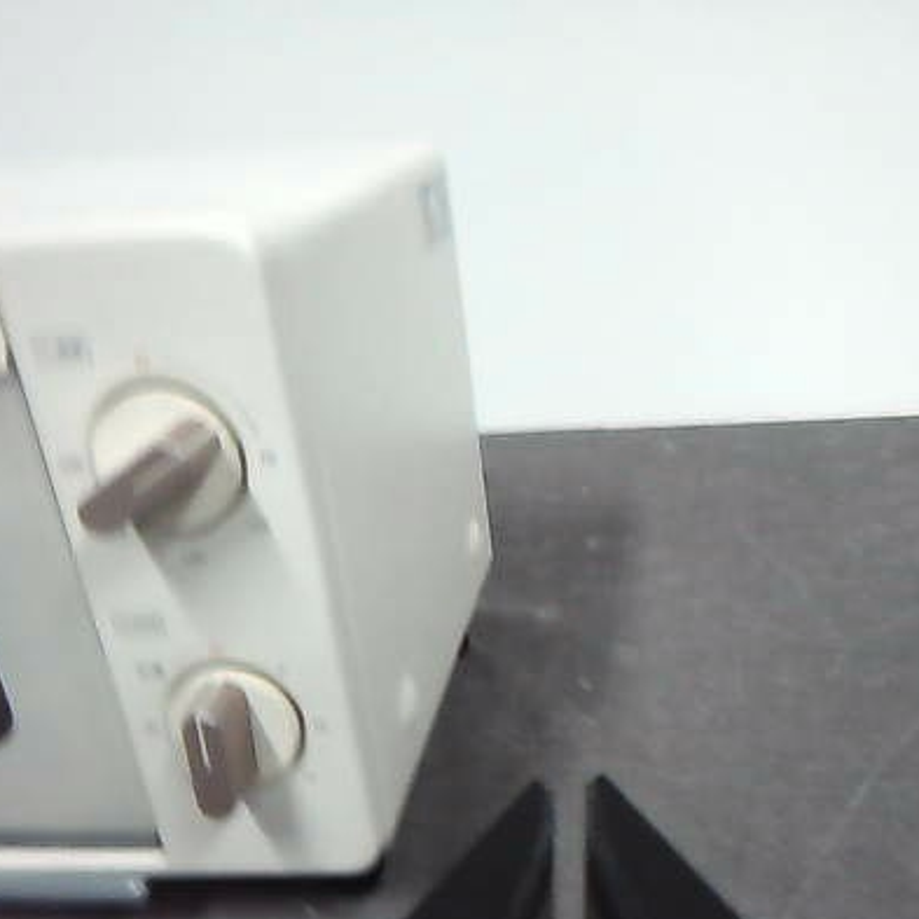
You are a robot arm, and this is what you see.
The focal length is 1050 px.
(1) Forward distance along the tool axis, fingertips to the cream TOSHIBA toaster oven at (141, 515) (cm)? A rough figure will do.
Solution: roughly 13 centimeters
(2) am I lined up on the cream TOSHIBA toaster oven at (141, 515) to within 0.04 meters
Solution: no
